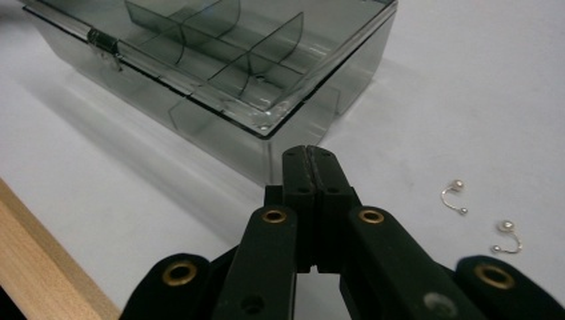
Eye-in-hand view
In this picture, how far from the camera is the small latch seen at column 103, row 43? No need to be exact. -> 14 cm
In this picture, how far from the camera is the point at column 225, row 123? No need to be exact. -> 11 cm
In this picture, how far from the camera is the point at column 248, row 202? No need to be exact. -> 14 cm
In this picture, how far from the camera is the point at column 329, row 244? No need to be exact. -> 8 cm
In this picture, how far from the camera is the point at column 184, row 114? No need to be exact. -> 14 cm
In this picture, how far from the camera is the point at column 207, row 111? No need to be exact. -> 12 cm
